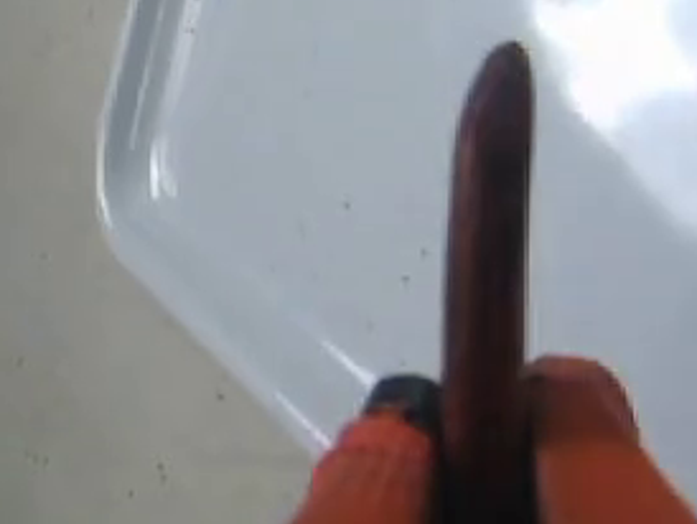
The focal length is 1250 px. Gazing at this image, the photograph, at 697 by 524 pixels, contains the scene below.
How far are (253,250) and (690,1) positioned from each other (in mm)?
139

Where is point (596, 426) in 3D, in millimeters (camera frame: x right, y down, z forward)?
(20, 13, 103)

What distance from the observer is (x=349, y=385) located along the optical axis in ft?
0.863

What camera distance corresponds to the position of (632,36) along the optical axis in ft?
0.656

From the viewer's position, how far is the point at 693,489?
0.188 meters

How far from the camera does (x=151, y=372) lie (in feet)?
1.133

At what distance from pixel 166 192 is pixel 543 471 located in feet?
0.818

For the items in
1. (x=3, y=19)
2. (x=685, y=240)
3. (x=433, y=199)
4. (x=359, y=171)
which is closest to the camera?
(x=685, y=240)

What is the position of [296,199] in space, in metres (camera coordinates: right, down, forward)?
(-0.012, -0.014, 0.286)

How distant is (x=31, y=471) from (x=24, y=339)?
4.2 centimetres

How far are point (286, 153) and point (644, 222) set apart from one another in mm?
113

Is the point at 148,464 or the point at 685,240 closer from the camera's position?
the point at 685,240

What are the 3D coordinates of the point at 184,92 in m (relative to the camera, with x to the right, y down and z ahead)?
(-0.043, -0.045, 0.334)

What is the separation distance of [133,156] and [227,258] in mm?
56

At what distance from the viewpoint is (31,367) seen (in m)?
0.415

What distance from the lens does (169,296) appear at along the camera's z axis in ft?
1.035

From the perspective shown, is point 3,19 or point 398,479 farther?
point 3,19

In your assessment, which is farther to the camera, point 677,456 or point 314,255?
point 314,255

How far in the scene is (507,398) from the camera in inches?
3.87

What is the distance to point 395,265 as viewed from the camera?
25.3 cm

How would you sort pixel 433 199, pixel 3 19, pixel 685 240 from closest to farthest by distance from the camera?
1. pixel 685 240
2. pixel 433 199
3. pixel 3 19

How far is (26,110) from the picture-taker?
16.94 inches

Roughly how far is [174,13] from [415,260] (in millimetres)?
127
